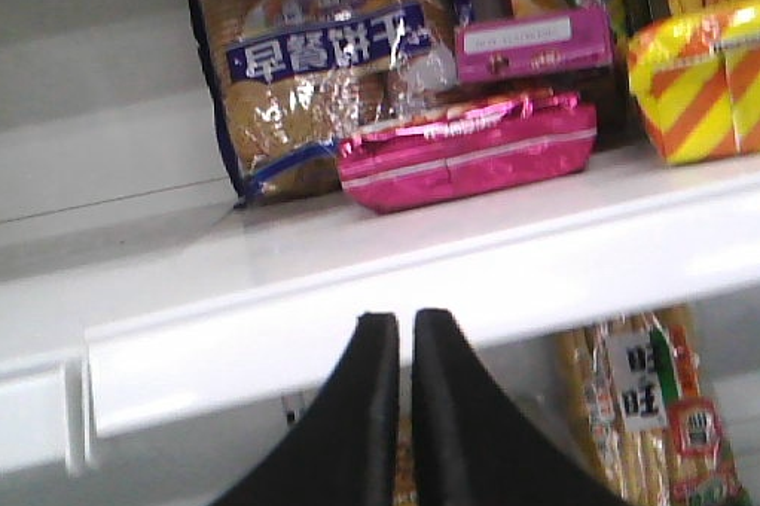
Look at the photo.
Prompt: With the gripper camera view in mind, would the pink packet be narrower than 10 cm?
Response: Yep

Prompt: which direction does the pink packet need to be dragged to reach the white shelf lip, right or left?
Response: Right

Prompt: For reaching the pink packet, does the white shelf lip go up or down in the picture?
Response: Up

